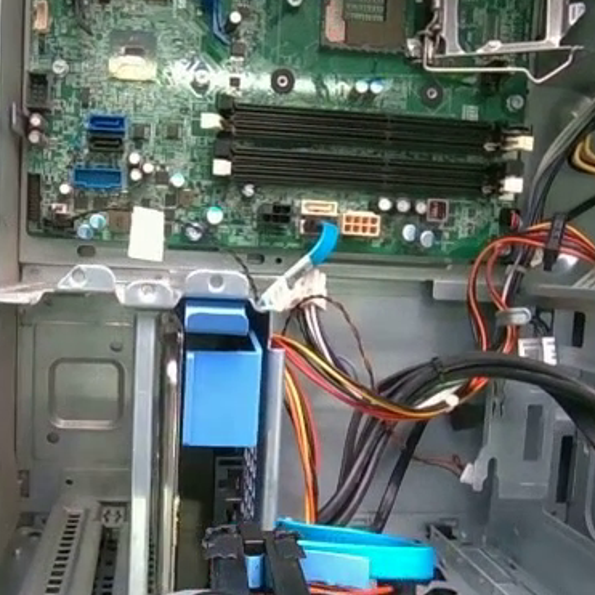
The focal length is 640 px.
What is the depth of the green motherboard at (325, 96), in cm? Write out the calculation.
Actual size ≈ 24.5 cm
Edges: (26, 96), (525, 96)
Size in pixels = 525 - 26 = 499 px
Distance = focal length * actual size / size in pixels = 640 * 24.5 / 499 = 31.4 cm
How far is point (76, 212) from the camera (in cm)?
30.2
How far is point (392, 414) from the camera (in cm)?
27.2
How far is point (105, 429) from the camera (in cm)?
33.0
